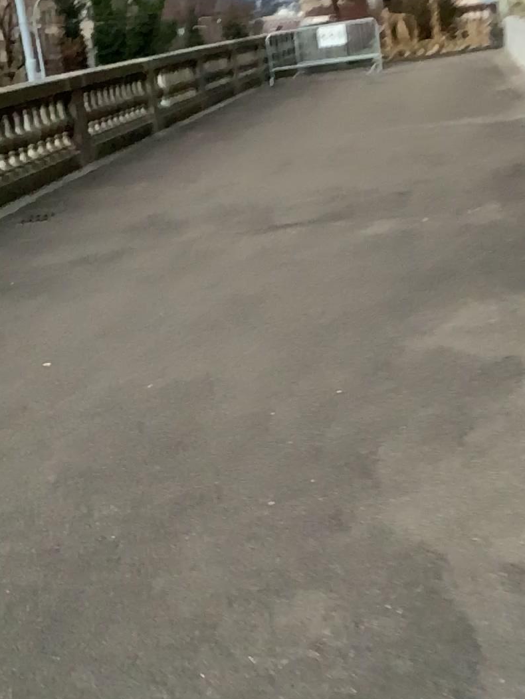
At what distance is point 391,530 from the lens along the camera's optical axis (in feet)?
9.61

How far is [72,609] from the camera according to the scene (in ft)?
9.09

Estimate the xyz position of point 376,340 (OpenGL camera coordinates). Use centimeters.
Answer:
(48, 4, -440)

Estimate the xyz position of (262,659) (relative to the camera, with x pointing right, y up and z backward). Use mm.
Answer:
(0, -700, -2461)

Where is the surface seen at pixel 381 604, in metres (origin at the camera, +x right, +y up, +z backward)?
(0.29, -0.61, -2.60)

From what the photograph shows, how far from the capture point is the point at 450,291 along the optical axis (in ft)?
15.9

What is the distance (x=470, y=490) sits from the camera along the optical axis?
3077 mm

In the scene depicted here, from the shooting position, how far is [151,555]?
2.98 metres

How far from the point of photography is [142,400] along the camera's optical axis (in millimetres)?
4151

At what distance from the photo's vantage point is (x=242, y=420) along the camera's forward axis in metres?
3.82

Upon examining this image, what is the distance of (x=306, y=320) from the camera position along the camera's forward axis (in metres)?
4.79

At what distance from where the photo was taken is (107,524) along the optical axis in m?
3.19
